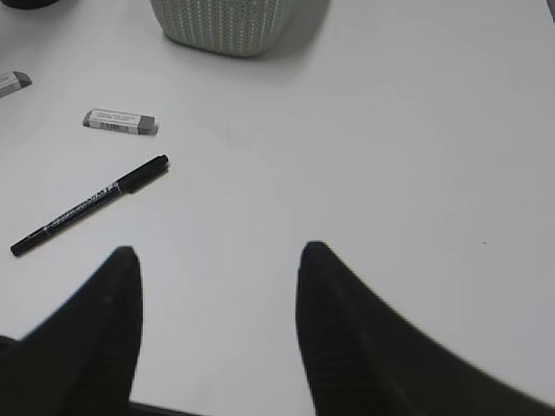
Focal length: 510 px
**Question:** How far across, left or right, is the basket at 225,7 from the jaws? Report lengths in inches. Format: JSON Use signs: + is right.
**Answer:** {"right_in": 0.4}

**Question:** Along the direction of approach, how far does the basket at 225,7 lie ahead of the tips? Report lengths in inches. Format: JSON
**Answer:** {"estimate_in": 15.0}

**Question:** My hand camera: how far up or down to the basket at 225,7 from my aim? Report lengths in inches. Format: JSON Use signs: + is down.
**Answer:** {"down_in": -0.8}

